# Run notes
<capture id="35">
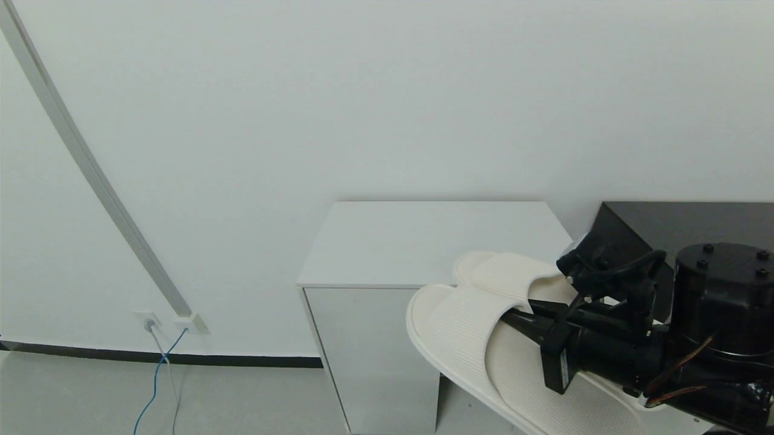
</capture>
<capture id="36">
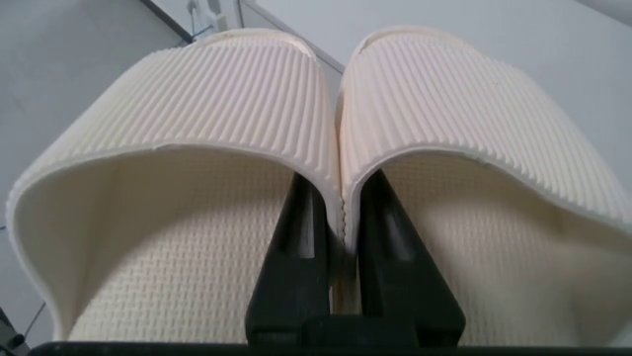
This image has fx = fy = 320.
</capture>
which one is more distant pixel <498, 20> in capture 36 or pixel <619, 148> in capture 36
pixel <498, 20> in capture 36

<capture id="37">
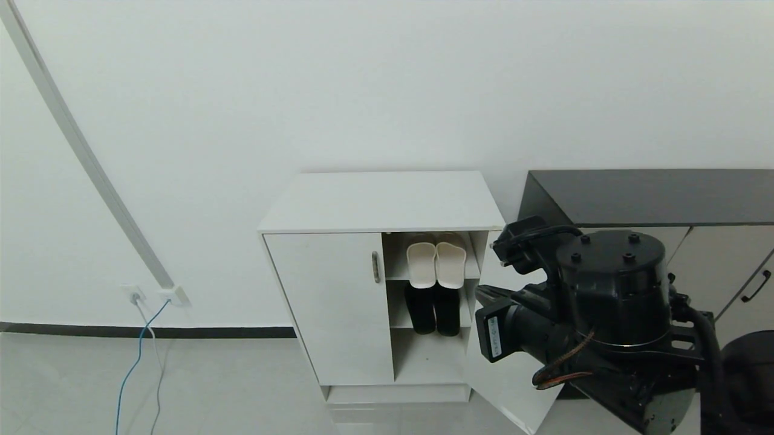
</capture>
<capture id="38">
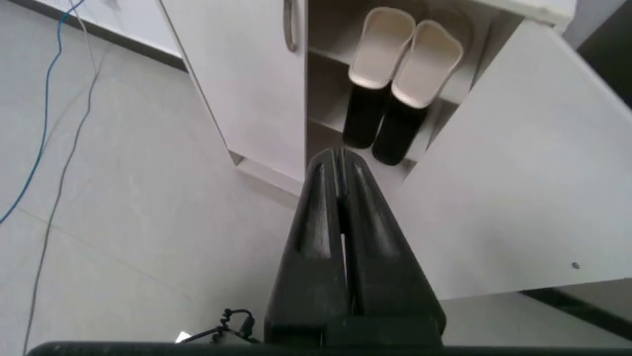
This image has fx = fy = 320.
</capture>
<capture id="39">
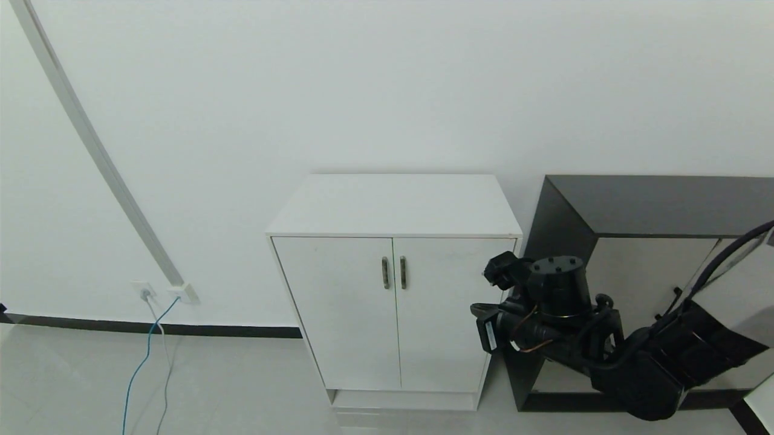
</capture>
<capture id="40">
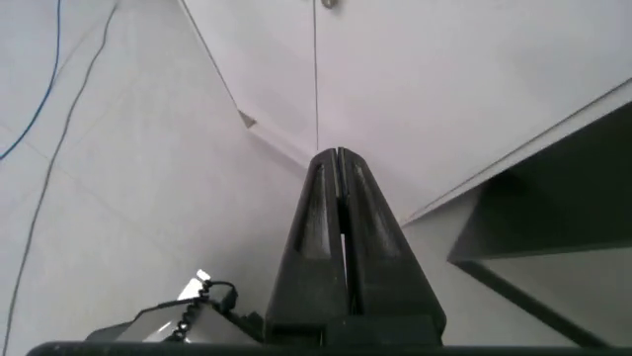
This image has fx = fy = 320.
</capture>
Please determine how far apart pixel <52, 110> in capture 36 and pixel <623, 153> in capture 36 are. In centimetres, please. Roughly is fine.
175 cm

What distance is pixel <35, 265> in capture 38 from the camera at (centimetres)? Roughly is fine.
106 cm

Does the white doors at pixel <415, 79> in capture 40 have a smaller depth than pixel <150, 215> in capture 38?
yes

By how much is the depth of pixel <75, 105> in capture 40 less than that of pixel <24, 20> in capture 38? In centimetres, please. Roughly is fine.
30 cm

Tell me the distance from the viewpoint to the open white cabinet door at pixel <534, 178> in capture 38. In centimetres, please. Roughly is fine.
42 cm

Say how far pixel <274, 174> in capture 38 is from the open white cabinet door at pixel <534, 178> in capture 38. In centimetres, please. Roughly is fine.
82 cm

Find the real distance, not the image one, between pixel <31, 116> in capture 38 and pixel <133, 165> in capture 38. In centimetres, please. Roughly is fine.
48 cm

